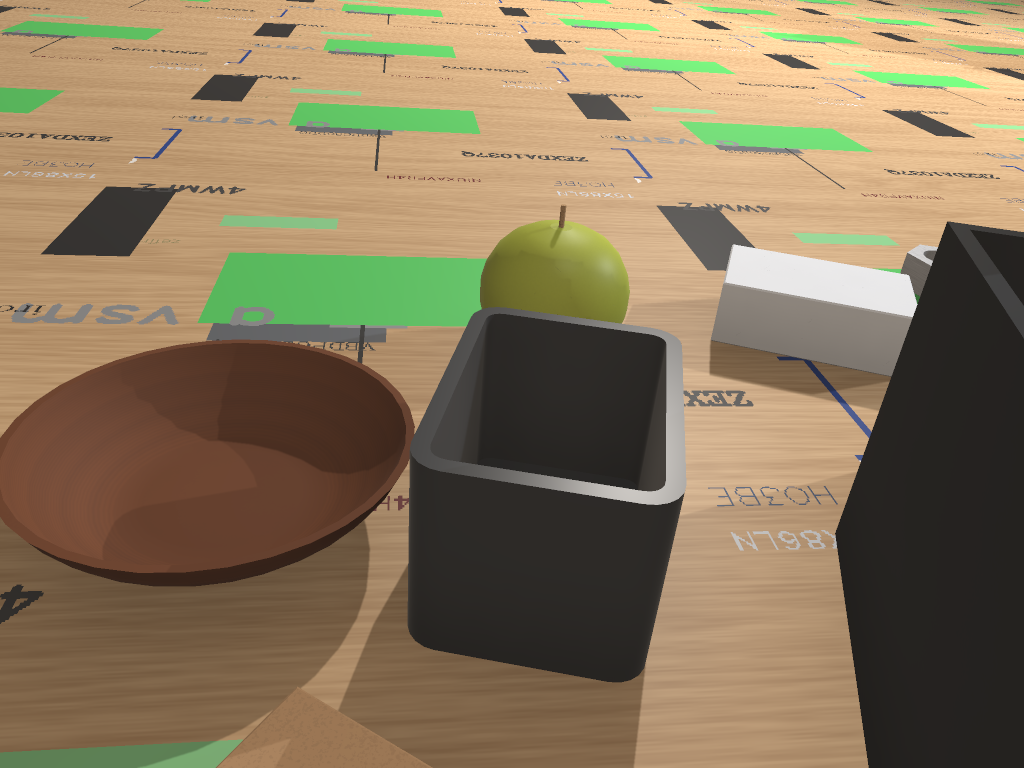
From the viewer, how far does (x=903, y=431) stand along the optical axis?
245mm

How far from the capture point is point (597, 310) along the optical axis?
36.2cm

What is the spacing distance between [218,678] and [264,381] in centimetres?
13.2

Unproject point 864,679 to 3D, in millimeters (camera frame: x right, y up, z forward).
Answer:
(102, -85, 237)

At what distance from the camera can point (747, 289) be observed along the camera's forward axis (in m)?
0.411

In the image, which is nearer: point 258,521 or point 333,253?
point 258,521

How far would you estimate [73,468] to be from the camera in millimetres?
283

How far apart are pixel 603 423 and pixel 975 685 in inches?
6.25

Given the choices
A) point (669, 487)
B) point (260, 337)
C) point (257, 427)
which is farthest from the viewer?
point (260, 337)

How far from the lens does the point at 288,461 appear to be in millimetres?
309

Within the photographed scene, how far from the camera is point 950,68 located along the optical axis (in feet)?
4.425

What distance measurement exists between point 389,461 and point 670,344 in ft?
0.343

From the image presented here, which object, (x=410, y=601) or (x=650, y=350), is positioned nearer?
(x=410, y=601)

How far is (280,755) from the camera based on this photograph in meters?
0.175

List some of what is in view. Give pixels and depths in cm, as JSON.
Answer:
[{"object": "bin", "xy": [542, 534], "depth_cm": 21.4}]

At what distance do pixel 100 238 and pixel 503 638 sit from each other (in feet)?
1.255

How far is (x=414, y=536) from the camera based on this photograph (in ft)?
0.742

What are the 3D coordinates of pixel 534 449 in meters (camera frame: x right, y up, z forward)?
(0.009, -0.025, 0.317)
